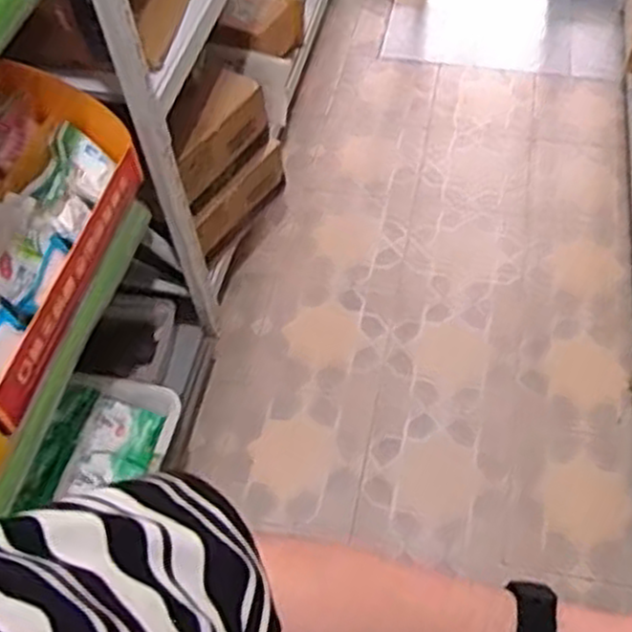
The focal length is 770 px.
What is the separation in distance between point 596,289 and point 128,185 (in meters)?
1.037

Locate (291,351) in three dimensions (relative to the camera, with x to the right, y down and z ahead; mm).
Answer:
(-50, 73, 1675)

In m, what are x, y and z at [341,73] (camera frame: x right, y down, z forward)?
(0.074, -0.675, 2.082)

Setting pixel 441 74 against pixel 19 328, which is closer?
pixel 19 328

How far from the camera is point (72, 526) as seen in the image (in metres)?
0.314

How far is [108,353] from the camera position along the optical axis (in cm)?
141.6

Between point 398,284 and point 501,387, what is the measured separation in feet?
1.093

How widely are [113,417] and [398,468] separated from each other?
0.544 m

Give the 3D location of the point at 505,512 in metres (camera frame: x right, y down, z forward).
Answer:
(0.358, 0.365, 1.450)

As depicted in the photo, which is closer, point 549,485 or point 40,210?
point 40,210

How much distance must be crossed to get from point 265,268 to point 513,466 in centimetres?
69.2

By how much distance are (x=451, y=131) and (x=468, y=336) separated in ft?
2.036

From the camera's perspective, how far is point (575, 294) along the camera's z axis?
5.495 ft

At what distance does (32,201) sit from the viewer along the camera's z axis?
109.6cm

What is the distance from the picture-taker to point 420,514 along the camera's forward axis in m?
1.456

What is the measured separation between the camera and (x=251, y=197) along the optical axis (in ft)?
5.379

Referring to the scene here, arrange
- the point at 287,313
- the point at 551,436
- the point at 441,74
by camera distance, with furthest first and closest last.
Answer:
1. the point at 441,74
2. the point at 287,313
3. the point at 551,436

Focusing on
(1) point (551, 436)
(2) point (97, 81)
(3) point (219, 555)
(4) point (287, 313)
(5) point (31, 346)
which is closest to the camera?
(3) point (219, 555)

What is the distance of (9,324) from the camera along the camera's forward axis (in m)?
1.047

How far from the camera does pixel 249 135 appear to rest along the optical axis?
1542 mm

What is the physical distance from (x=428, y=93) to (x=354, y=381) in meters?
0.891

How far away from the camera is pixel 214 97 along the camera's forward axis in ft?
4.974

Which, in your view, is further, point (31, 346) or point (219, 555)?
point (31, 346)
